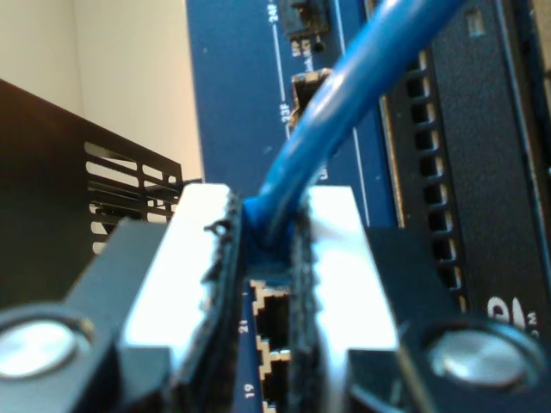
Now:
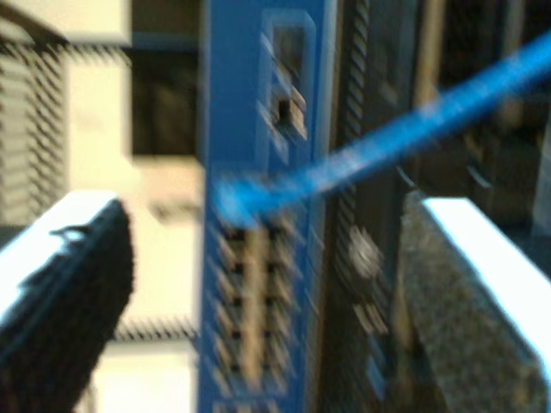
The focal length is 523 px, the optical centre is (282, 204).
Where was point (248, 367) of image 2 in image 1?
out of view
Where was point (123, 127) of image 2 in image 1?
hidden
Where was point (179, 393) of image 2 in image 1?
out of view
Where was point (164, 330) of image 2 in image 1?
out of view
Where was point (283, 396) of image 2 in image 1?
out of view
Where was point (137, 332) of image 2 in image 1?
out of view
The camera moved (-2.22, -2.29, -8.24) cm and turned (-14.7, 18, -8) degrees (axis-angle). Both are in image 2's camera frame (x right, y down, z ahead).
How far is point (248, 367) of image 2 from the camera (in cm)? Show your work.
Same point in image 1: out of view, so can't triangulate
Depth by eye ≈ 21.3 cm
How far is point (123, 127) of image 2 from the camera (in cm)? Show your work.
Same point in image 1: hidden, so can't triangulate
Depth by eye ≈ 257.9 cm
